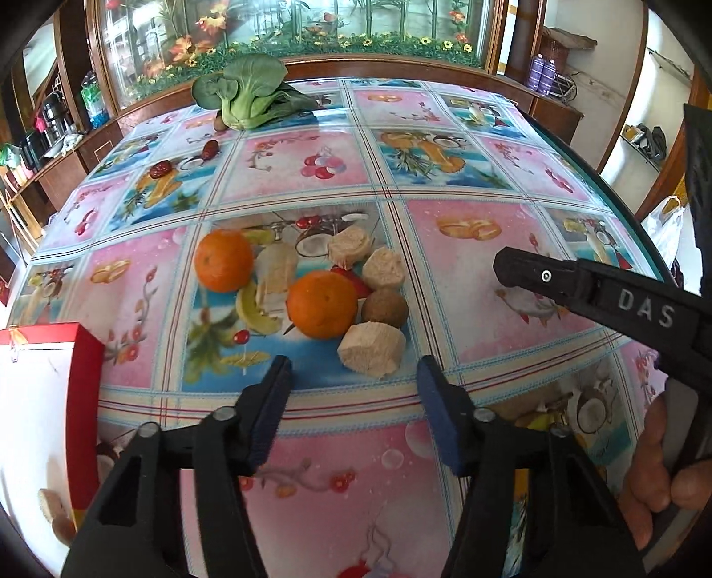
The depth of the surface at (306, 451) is 10.5cm.
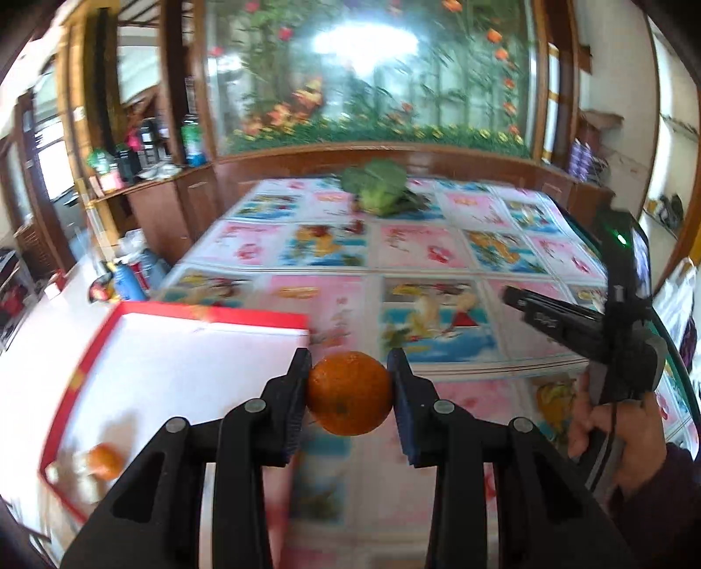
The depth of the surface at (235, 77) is 98.9cm.
